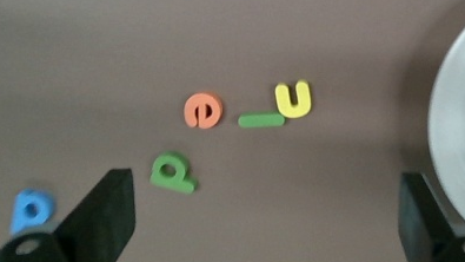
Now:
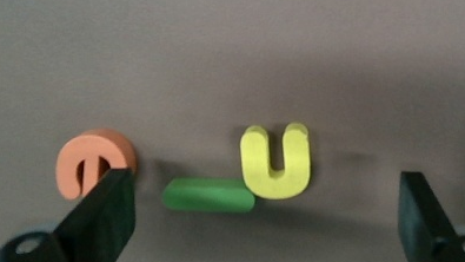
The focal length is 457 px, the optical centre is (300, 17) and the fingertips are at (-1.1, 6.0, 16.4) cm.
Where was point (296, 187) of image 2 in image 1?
[304, 110]
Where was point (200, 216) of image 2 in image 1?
[258, 129]
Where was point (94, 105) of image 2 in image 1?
[199, 78]
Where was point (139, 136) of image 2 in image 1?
[223, 92]
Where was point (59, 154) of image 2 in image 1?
[185, 104]
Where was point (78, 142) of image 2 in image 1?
[194, 97]
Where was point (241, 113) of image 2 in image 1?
[273, 77]
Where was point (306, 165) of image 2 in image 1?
[309, 99]
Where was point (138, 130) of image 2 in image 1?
[222, 89]
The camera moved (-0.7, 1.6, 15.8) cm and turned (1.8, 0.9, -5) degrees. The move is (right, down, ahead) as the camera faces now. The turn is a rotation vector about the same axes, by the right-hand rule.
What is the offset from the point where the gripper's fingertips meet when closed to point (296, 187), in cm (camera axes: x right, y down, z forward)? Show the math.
Same point in image 1: (304, 110)
Lens distortion: small
Without the rotation = (304, 110) rotated by (-1.8, -0.9, 5) degrees = (288, 125)
Disparity in y = 125 - 187 = -62 px
Pixels from centre = 125 - 17 = 108 px
Depth = (focal length · move down - pixels from centre · move ahead) / disparity = (457 · 1.6 - 108 · 15.8) / (-62) = (731.2 - 1706.4) / (-62) = -975.2 / (-62) = 15.7 cm
Right of the camera = (x - centre x) · depth / focal length = (296 - 300) · 15.7 / 457 = -0.1 cm
Down from the camera = (y - centre y) · depth / focal length = (187 - 17) · 15.7 / 457 = 5.8 cm
Offset = (right, down, depth) - fingertips = (-0.1, 5.8, 15.7) - (-1.1, 6.0, 16.4) = (1.0, -0.2, -0.7) cm
Would closing now pinch that exact spot? yes
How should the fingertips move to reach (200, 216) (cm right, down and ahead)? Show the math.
Same point in image 1: (258, 129)
Lens distortion: small
Without the rotation = (258, 129) rotated by (-1.8, -0.9, 5) degrees = (240, 140)
Disparity in y = 140 - 216 = -76 px
Pixels from centre = 140 - 17 = 123 px
Depth = (focal length · move down - pixels from centre · move ahead) / disparity = (457 · 1.6 - 123 · 15.8) / (-76) = (731.2 - 1943.4) / (-76) = -1212.2 / (-76) = 16.0 cm
Right of the camera = (x - centre x) · depth / focal length = (200 - 300) · 16.0 / 457 = -3.5 cm
Down from the camera = (y - centre y) · depth / focal length = (216 - 17) · 16.0 / 457 = 7.0 cm
Offset = (right, down, depth) - fingertips = (-3.5, 7.0, 16.0) - (-1.1, 6.0, 16.4) = (-2.4, 1.0, -0.4) cm
Would closing now pinch that exact spot? maybe
